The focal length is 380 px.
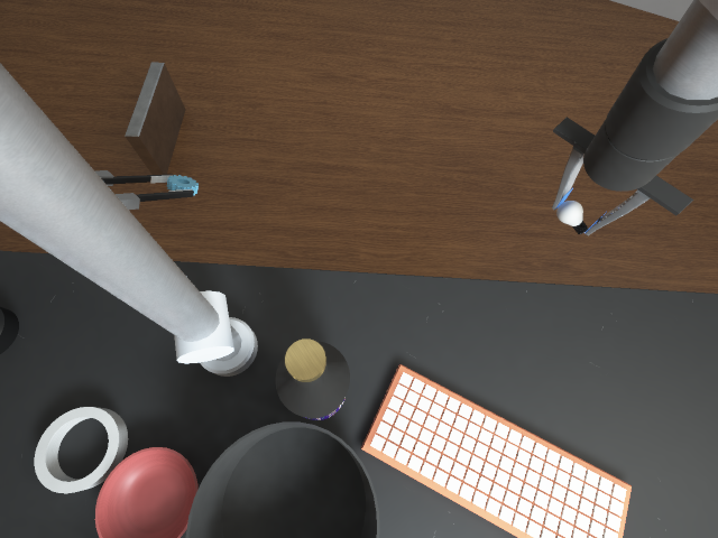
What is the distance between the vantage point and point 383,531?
0.492 m

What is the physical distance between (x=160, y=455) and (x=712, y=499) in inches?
30.27

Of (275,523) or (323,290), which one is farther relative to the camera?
(323,290)

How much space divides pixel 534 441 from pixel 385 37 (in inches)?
82.57

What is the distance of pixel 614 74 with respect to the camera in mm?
2010

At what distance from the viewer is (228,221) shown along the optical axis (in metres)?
1.520

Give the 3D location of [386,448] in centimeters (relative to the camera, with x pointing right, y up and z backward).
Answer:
(3.8, -24.8, -51.6)

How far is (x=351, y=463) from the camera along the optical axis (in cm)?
51.8

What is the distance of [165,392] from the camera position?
1.776ft

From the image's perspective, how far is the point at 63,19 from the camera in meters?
1.909

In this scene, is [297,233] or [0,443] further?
[297,233]

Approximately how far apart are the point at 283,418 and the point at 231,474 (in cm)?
9.4

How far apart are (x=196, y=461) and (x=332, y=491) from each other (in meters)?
0.189

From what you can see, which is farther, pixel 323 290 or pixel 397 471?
pixel 323 290

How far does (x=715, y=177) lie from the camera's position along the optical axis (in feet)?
5.819

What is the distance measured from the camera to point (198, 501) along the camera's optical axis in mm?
401

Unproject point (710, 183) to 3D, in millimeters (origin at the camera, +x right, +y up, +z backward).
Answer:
(1649, 402, -1758)
